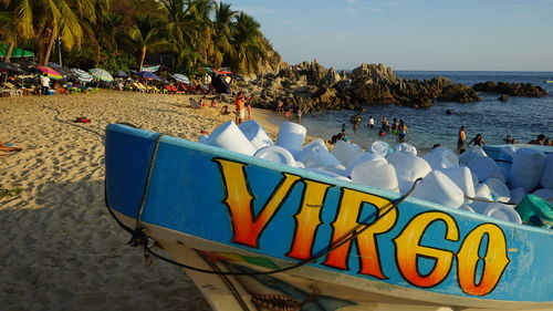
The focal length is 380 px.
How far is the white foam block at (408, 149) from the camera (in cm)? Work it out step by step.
Endpoints: (396, 146), (417, 151)
Physical size ≈ 28.8 cm
Apparent size = sqrt((417 - 396)^2 + (151 - 146)^2) = 22 px
Distance = focal length * physical size / apparent size = 380 * 28.8 / 22 = 497.5 cm
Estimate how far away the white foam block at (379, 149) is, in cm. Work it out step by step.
Endpoints: (370, 145), (390, 152)
Physical size ≈ 26.9 cm
Apparent size = sqrt((390 - 370)^2 + (152 - 145)^2) = 21 px
Distance = focal length * physical size / apparent size = 380 * 26.9 / 21 = 486.8 cm
